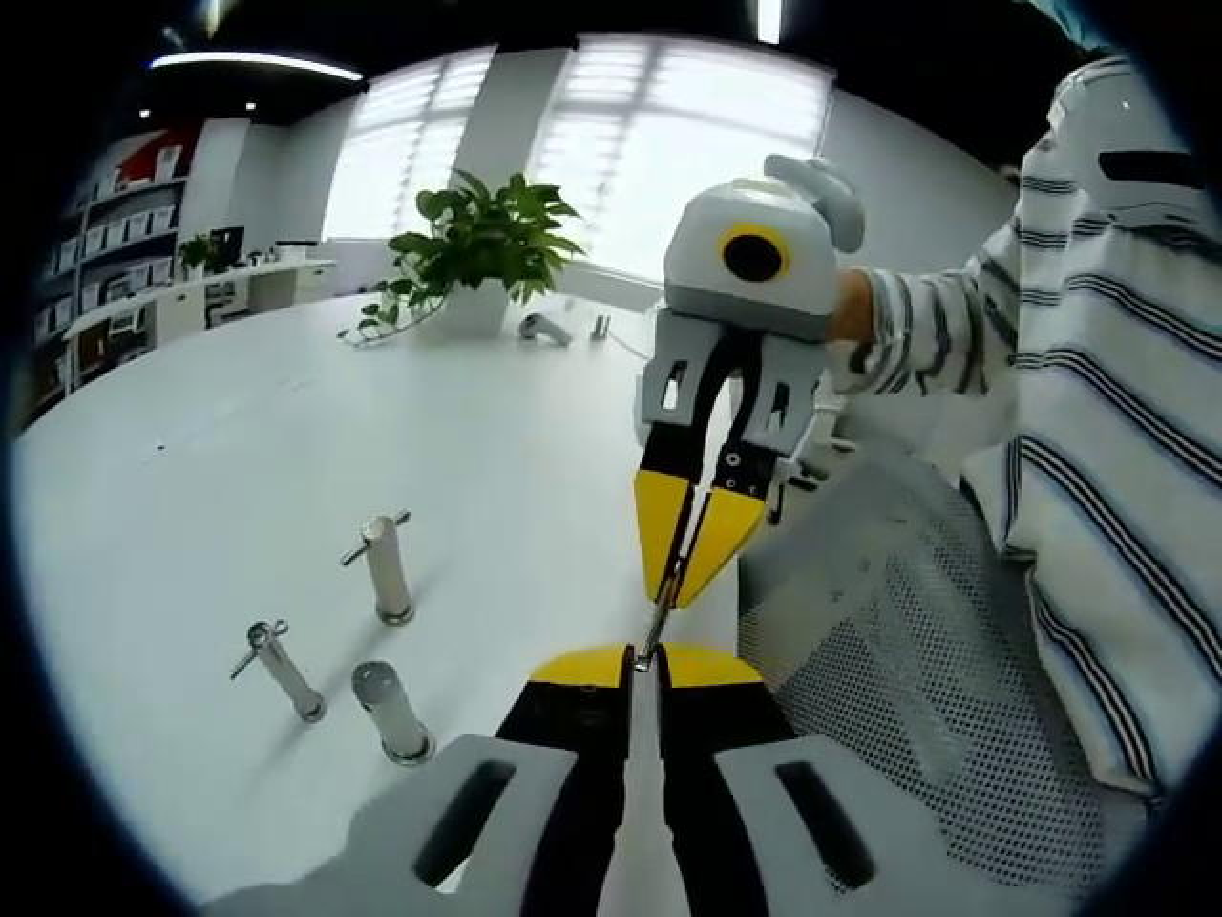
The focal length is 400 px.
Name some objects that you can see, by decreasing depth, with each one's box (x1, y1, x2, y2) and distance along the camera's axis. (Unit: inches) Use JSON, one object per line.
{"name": "green potted plant", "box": [340, 170, 582, 344], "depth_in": 25.4}
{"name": "silver metal cylinder", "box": [361, 516, 414, 625], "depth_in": 7.2}
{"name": "silver metal cylinder", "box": [351, 661, 435, 766], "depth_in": 4.0}

